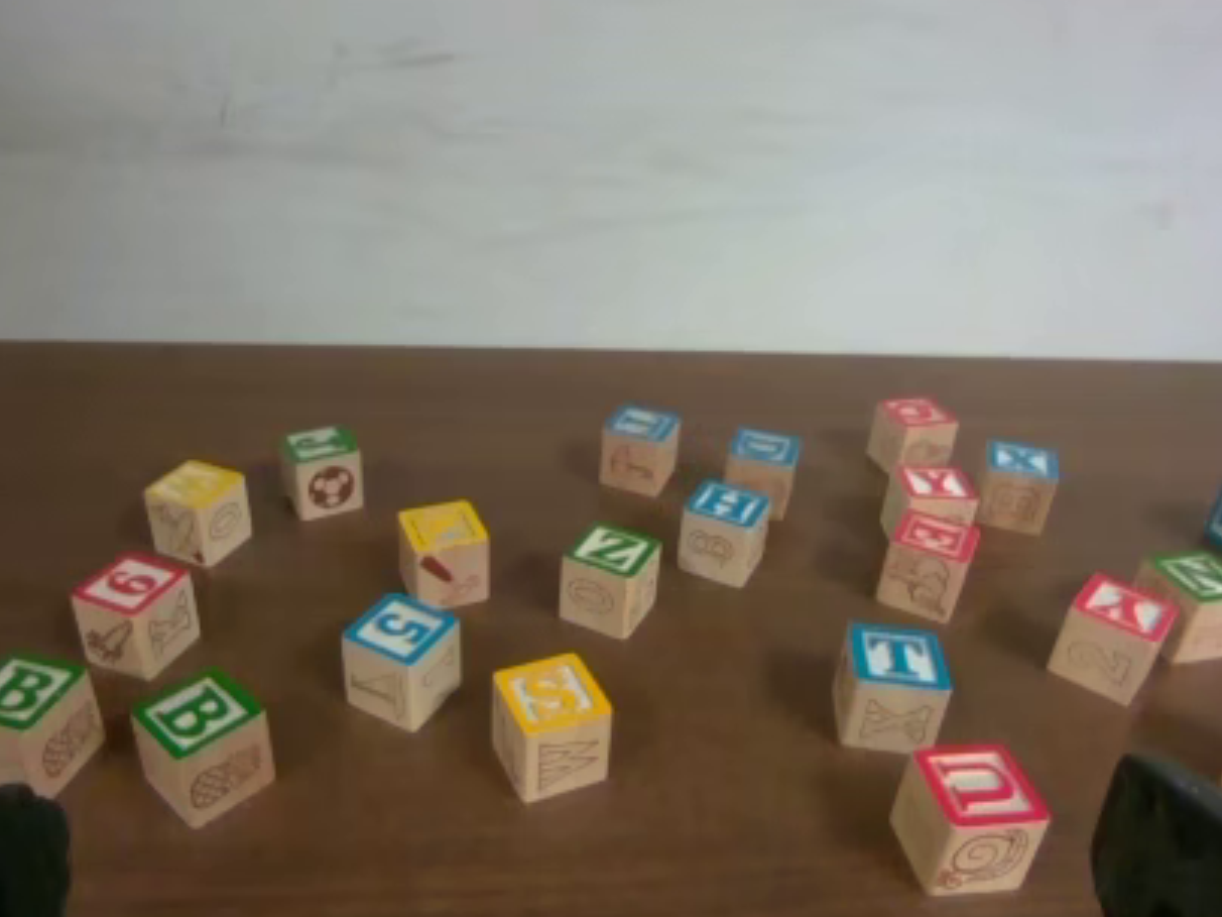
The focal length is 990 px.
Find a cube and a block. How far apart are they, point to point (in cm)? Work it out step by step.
Cube: pixel (22, 721), depth ≈ 29.4 cm
Block: pixel (969, 812), depth ≈ 27.6 cm
Gap in the image plane ≈ 27.8 cm
Depth gap = 29.4 − 27.6 = 1.8 cm
Straight-line distance = √(gap in the image plane² + depth gap²) = √(27.8² + 1.8²) = 27.9 cm
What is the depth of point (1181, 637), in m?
0.37
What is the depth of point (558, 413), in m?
0.55
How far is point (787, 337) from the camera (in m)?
0.63
